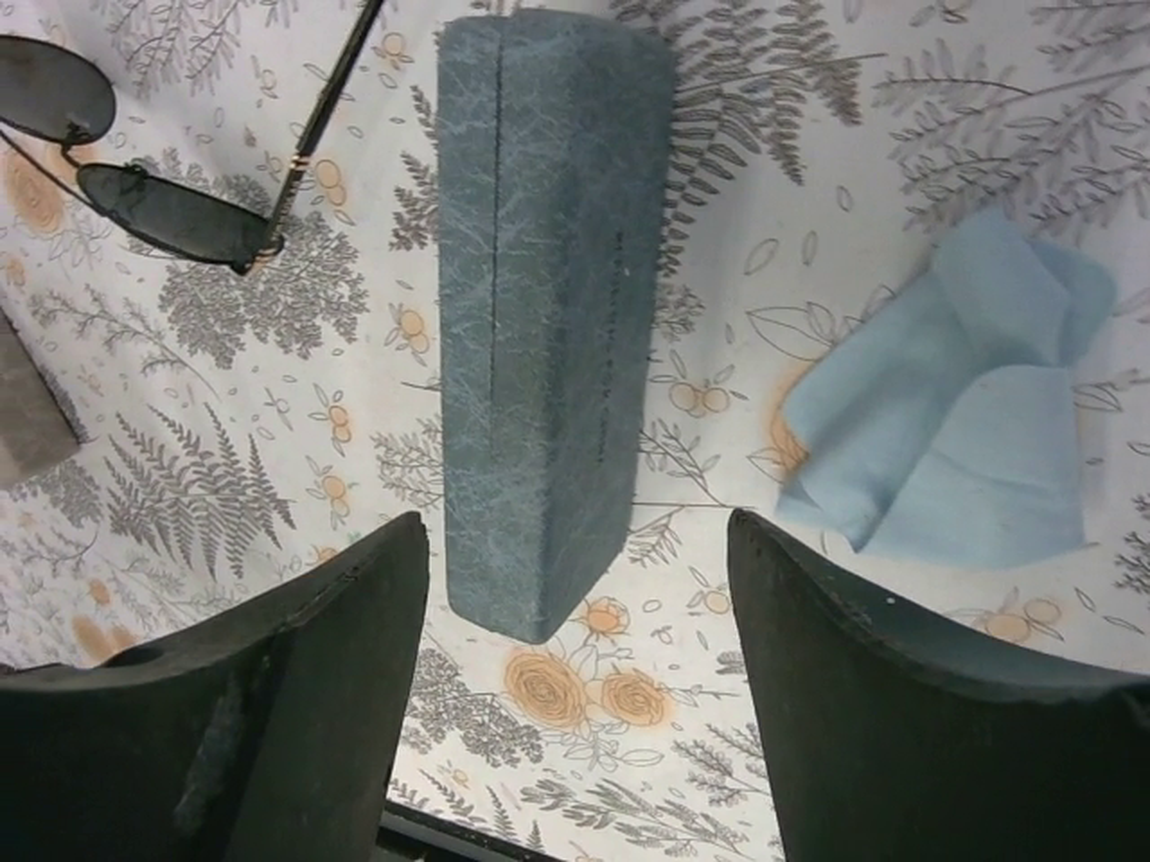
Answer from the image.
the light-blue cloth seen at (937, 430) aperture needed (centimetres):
6.4
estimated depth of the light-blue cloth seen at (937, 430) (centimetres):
17.7
